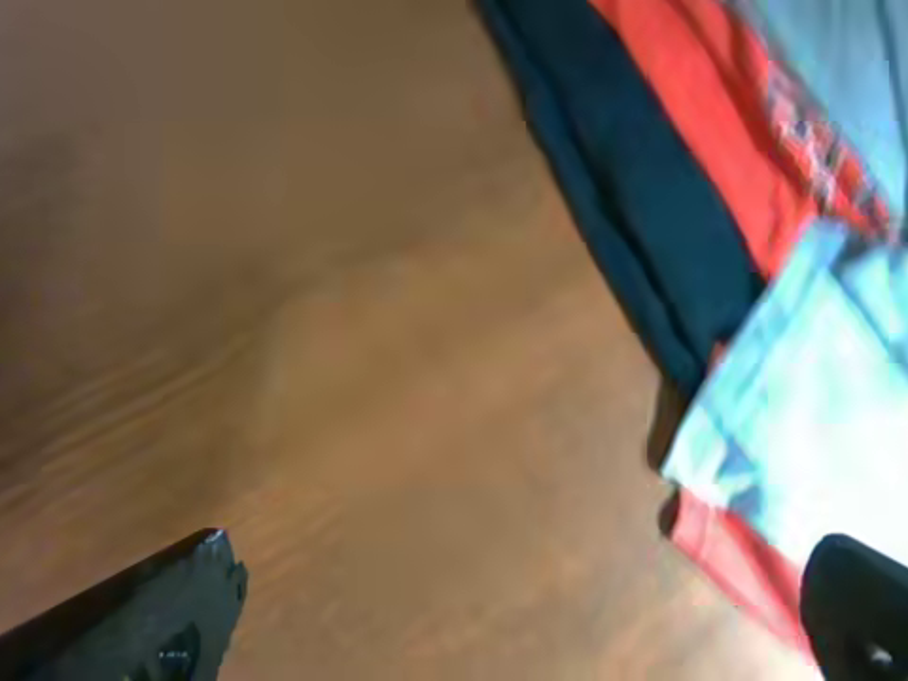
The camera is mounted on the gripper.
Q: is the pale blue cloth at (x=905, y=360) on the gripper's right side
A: Yes.
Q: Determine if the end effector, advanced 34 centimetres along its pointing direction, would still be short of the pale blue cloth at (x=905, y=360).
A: No.
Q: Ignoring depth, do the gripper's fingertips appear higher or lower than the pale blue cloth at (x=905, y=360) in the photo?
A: Lower.
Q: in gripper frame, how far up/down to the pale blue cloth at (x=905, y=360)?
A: 5.8 centimetres down.
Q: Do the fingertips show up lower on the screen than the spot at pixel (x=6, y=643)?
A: No.
